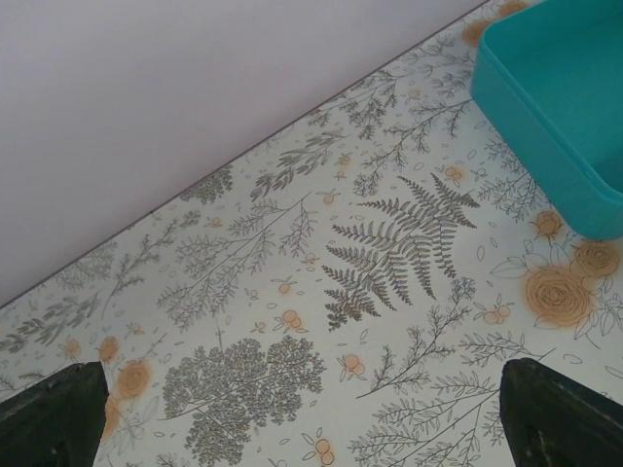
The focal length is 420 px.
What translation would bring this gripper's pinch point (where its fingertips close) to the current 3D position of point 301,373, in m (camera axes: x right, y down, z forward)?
(-0.005, 0.070, 0.221)

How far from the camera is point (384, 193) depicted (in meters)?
0.366

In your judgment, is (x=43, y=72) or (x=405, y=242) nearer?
(x=43, y=72)

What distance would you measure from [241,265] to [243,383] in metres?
0.098

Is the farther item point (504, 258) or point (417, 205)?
point (417, 205)

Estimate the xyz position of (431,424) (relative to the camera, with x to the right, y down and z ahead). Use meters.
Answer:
(0.080, 0.128, 0.285)

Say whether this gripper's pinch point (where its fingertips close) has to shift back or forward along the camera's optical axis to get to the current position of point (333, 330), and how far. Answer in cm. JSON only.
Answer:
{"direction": "forward", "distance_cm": 22.9}

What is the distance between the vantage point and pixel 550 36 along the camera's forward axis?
38.0 cm

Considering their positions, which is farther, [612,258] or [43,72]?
[612,258]

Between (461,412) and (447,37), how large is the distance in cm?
34.7

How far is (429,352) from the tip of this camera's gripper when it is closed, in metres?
0.232

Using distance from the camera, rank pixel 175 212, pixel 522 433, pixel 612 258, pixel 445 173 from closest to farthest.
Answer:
pixel 522 433
pixel 612 258
pixel 445 173
pixel 175 212

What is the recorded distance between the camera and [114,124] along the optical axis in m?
0.333

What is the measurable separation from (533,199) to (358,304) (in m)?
0.160

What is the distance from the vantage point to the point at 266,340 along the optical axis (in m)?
0.332

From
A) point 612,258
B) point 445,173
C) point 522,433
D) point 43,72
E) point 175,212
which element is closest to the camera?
point 522,433

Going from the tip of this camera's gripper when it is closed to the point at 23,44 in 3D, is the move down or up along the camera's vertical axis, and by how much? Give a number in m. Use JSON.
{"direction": "up", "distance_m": 0.155}

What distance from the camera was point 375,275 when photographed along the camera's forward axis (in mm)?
336

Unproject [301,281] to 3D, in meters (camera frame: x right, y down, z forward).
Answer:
(-0.009, 0.040, 0.347)

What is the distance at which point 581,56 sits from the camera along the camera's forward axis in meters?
0.378

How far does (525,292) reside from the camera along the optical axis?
309 mm

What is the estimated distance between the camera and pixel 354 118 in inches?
15.99

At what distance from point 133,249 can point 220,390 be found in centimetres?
16.2

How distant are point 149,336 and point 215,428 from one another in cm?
9.9

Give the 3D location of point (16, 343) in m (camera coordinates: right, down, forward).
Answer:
(-0.275, 0.103, 0.377)

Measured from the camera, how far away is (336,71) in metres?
0.415
